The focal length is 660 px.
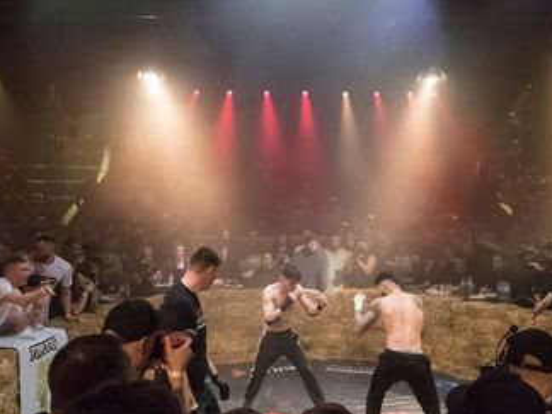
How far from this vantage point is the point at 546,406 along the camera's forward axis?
2636 millimetres

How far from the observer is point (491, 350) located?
9.06 metres

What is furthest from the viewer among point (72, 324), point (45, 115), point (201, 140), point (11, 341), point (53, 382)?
point (201, 140)

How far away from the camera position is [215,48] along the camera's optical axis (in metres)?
18.9

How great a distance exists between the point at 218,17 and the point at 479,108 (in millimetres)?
7786

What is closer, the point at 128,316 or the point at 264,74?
the point at 128,316

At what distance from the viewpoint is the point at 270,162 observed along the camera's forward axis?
2027cm

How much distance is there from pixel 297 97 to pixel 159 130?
430 centimetres

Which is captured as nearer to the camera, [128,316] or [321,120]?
[128,316]

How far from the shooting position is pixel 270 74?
19.9 metres

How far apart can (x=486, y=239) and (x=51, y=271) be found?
8271mm

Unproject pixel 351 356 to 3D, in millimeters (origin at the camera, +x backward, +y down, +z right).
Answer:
(-10573, 2422, 1239)

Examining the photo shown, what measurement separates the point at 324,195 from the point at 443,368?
10.5 m

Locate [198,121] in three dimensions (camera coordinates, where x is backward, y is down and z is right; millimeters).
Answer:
(-19760, -2550, -2283)

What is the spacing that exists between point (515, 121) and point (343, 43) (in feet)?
17.9

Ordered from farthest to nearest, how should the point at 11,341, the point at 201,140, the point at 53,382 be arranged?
the point at 201,140
the point at 11,341
the point at 53,382

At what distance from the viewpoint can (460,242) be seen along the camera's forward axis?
43.3 ft

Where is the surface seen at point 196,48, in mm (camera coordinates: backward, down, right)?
(-18175, -4363, -2151)

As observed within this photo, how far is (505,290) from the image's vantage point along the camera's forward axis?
9.99 m

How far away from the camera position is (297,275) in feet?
21.0

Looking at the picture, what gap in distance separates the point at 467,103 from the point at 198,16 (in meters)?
8.00

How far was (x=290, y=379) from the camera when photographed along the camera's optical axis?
889 cm
